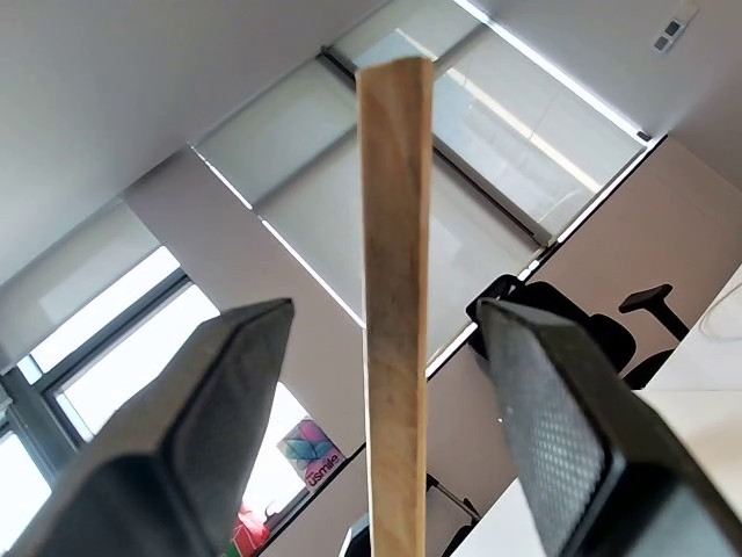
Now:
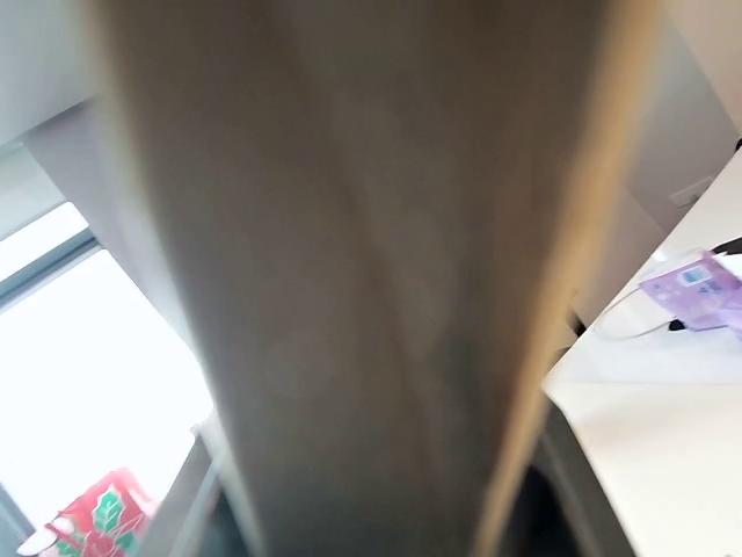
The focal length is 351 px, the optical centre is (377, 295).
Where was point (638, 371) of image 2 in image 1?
out of view
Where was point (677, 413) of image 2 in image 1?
out of view
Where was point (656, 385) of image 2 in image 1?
out of view
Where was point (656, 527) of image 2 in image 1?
out of view
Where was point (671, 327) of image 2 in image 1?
out of view
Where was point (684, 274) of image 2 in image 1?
out of view
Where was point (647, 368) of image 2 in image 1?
out of view
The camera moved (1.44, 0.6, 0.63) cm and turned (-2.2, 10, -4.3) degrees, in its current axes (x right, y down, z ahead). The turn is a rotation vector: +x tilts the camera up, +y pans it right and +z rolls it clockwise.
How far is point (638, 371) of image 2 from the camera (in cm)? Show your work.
Match in image 1: out of view, so can't triangulate
Depth ≈ 57.2 cm
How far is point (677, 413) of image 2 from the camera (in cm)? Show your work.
Match in image 1: out of view, so can't triangulate
Depth ≈ 44.9 cm
